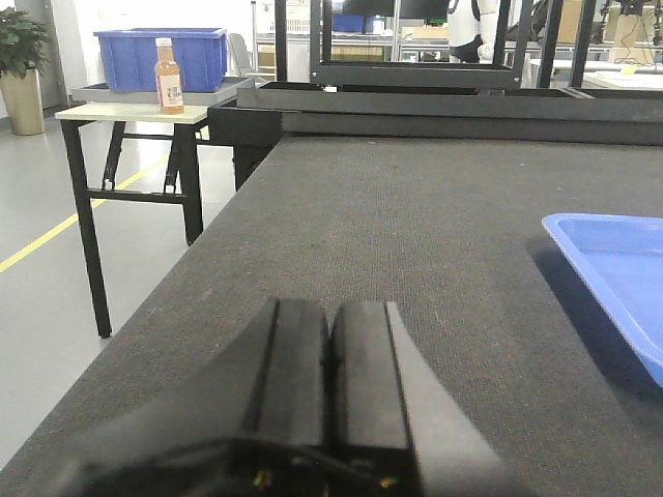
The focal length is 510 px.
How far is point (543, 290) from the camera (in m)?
0.425
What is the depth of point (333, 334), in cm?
10.3
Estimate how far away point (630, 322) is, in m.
0.321
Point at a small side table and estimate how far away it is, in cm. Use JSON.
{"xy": [128, 115], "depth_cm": 134.9}
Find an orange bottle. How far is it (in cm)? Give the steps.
Pixel: (168, 76)
Endpoints: (162, 39), (173, 113)
Size in pixels = sqrt((173 - 162)^2 + (113 - 39)^2) = 75 px
Actual size: about 18.0 cm
Distance = focal length * actual size / size in pixels = 510 * 18.0 / 75 = 122.4 cm
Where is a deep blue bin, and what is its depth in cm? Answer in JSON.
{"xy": [128, 60], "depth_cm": 140.3}
